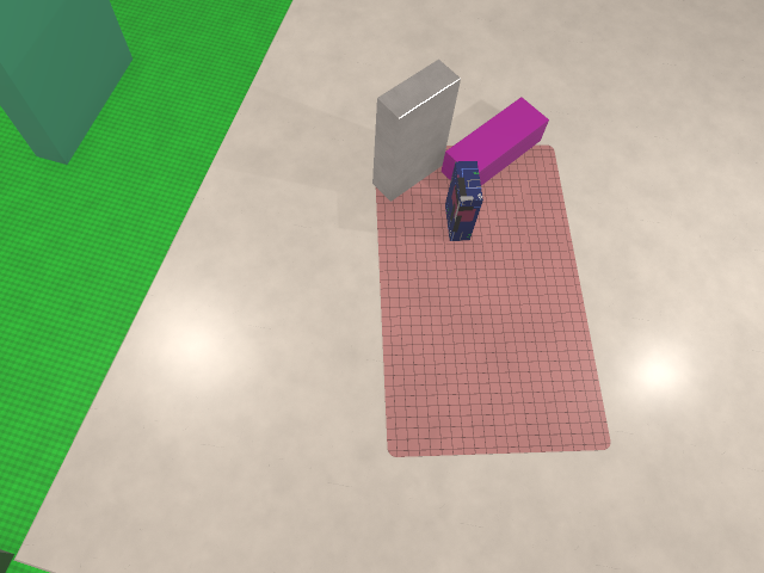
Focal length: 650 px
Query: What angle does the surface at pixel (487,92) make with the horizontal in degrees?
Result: 0
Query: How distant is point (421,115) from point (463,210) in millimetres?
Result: 148
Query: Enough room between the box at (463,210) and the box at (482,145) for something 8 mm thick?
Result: Yes
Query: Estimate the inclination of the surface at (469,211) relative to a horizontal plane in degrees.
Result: 90
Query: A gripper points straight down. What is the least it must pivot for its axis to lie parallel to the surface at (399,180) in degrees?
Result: 0
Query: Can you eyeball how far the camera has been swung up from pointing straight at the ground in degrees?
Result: 26
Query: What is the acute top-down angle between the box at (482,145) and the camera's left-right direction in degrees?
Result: 41
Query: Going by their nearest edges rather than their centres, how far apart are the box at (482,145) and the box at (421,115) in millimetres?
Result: 8
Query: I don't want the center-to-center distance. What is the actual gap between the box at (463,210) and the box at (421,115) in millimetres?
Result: 59
